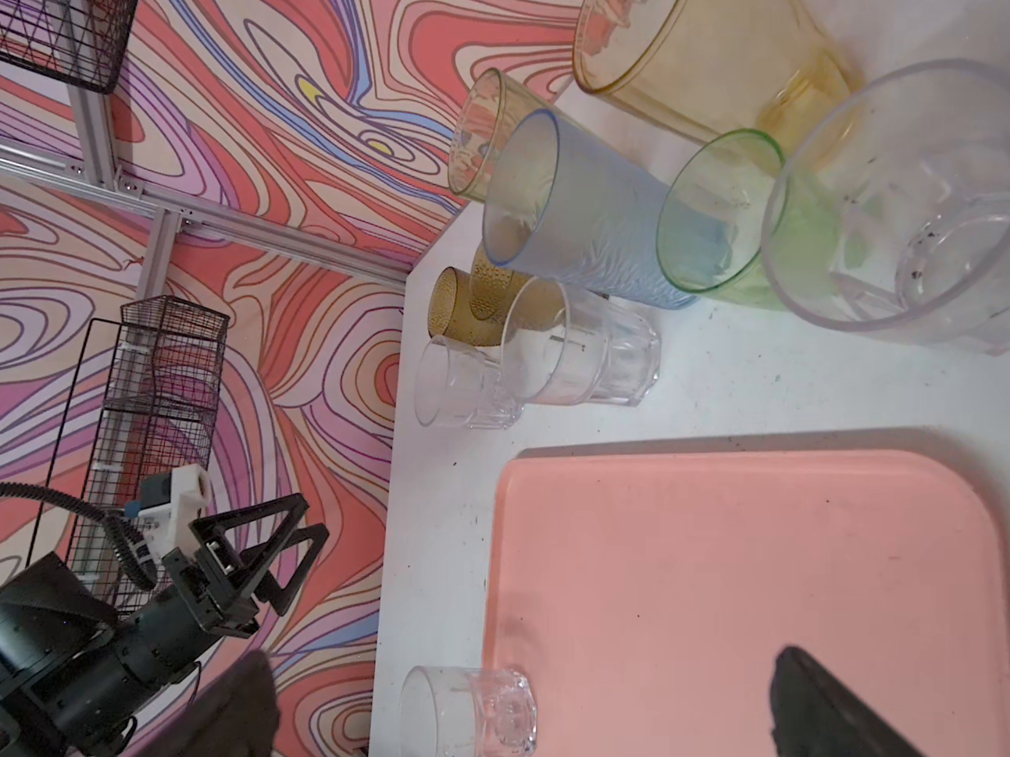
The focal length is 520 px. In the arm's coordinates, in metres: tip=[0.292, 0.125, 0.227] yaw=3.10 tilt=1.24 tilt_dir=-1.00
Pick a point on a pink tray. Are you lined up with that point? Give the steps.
Pink tray: pixel (666, 563)
Spot straight below the gripper: (992, 647)
Offset right in the picture ~ -0.156 m
Offset up in the picture ~ 0.041 m
Picture right, in the arm's axes = (cos(yaw), sin(yaw)) = (cos(3.10), sin(3.10)) = (-0.999, 0.042)
Picture up, in the arm's axes = (-sin(yaw), cos(yaw)) = (-0.042, -0.999)
Move = offset right * picture right + offset up * picture up = -0.156 * (-0.999, 0.042) + 0.041 * (-0.042, -0.999) = (0.154, -0.048) m
Goal = tip + move = (0.292, 0.125) + (0.154, -0.048) = (0.446, 0.077) m
Length of the move = sqrt(0.154**2 + (-0.048)**2) = 0.161 m
Lined up (within 0.02 m)? 0.161 >= 0.02, so no
